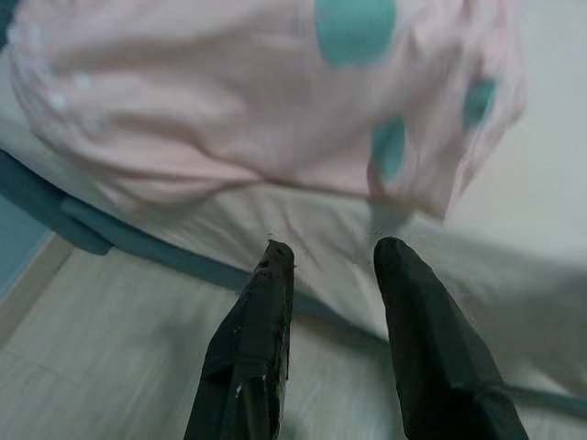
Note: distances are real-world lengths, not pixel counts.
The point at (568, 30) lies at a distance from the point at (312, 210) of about 31.9 centimetres.
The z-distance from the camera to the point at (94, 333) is 70.7 centimetres.
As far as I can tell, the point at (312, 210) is 30.3 centimetres from the camera.
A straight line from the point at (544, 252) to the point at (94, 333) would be 73.8 centimetres long.
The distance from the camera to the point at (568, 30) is 36.9 centimetres.
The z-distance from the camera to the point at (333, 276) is 34.8 centimetres.
